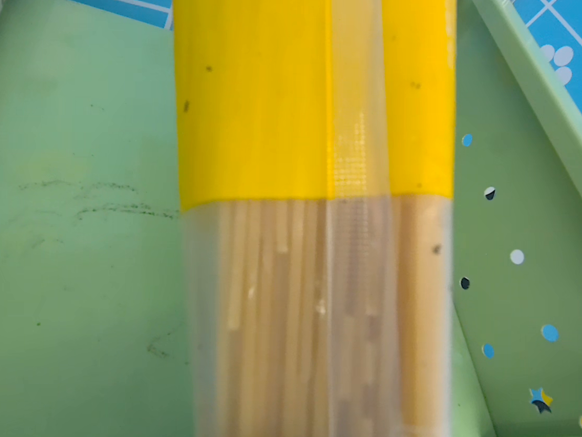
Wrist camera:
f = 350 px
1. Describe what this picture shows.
A yellow and clear package holding thin tan sticks lies over a pale green surface with a raised edge, with blue, white and dark spots on its right side and bits of a blue surface with white lines in the top corners.
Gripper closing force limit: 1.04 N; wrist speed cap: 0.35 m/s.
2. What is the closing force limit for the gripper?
1.04 N
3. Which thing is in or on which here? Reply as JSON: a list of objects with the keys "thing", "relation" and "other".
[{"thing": "thin tan sticks", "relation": "in", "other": "yellow and clear package"}, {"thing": "yellow and clear package", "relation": "on", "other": "green surface"}]
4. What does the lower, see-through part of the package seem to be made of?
It seems to be made of clear plastic film.
